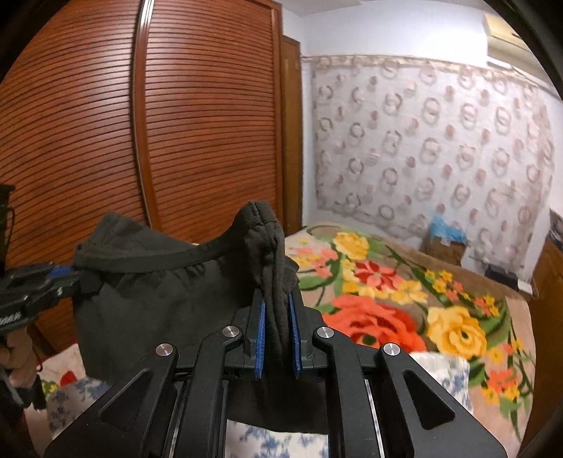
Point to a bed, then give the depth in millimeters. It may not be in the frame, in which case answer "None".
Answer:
(405, 299), 750 millimetres
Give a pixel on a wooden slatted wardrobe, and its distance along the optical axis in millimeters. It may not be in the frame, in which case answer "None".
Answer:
(176, 141), 680 millimetres
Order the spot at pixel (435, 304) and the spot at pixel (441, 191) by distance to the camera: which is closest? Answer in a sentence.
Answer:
It's the spot at pixel (435, 304).
